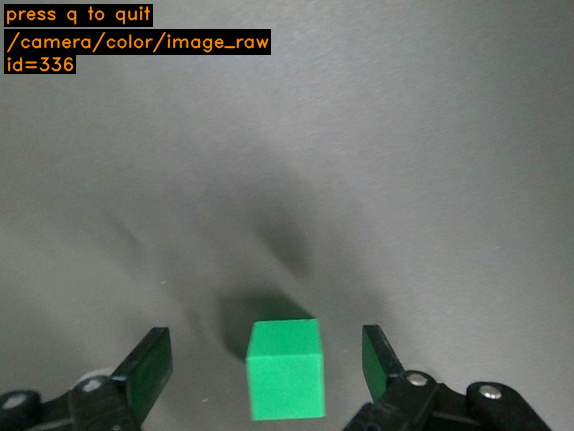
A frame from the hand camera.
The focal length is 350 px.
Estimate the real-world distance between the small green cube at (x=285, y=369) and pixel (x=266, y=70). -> They're about 14 cm apart.
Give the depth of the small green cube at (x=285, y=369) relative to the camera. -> I'd say 16 cm.
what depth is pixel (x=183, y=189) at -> I'd estimate 17 cm.
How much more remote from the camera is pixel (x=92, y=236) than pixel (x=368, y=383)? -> Looks like 4 cm.
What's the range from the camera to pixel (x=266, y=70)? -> 16 cm, roughly.
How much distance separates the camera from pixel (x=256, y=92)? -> It's 16 cm away.
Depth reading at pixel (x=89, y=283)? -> Estimated at 18 cm.
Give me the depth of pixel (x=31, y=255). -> About 18 cm from the camera.
